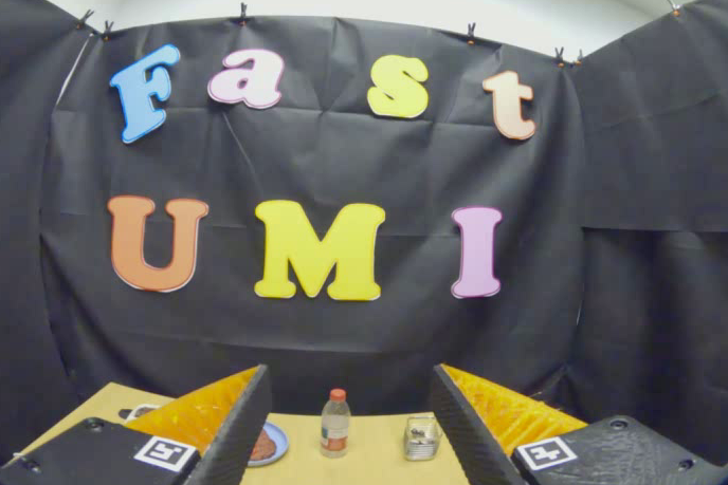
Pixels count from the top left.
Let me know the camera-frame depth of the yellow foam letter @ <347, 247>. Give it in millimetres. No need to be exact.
Approximately 944 mm.
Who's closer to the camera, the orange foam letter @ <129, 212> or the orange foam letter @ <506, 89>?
That's the orange foam letter @ <129, 212>.
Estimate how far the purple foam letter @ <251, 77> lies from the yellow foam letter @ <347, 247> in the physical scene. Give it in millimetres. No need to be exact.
Roughly 663 mm in a straight line.
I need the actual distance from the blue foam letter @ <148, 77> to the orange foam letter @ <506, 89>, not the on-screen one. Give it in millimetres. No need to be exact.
Approximately 1229 mm.
